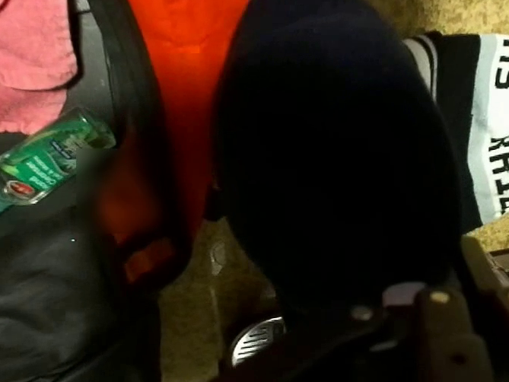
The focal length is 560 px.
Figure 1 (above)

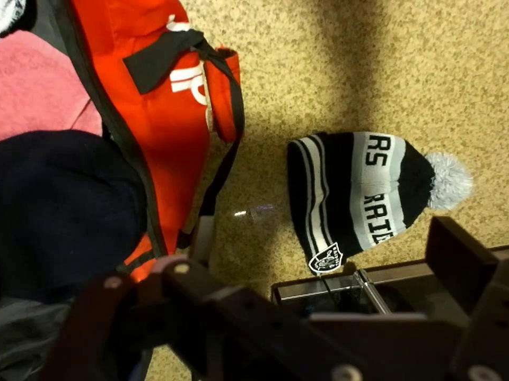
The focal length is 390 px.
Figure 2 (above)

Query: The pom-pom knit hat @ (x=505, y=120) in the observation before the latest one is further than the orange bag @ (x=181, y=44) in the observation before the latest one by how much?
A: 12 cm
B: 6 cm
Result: A: 12 cm
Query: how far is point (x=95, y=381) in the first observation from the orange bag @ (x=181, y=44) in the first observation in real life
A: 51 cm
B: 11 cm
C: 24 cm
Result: C: 24 cm
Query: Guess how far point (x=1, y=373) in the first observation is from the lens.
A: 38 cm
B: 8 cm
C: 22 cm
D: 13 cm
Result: A: 38 cm
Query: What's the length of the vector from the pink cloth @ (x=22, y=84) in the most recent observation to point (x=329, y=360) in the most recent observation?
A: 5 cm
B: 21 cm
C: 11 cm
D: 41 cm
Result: D: 41 cm
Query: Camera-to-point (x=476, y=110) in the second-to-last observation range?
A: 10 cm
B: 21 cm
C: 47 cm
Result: C: 47 cm
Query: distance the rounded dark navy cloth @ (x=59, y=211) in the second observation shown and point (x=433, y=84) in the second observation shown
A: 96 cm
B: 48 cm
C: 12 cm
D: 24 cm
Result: B: 48 cm
